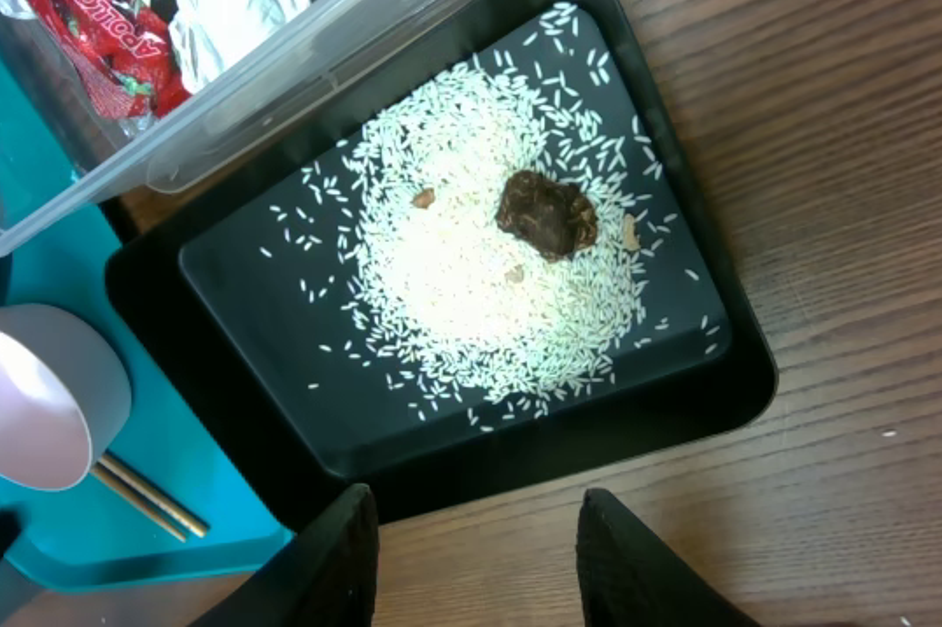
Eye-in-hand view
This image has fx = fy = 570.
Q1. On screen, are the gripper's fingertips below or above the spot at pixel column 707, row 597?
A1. Above.

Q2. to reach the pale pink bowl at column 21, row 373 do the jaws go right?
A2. No.

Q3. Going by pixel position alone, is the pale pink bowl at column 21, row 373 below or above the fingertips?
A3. Above.

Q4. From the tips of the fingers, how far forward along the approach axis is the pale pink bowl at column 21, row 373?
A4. Around 8.6 inches.

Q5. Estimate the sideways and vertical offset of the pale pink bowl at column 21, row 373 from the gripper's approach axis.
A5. Left: 10.8 inches / down: 4.1 inches.

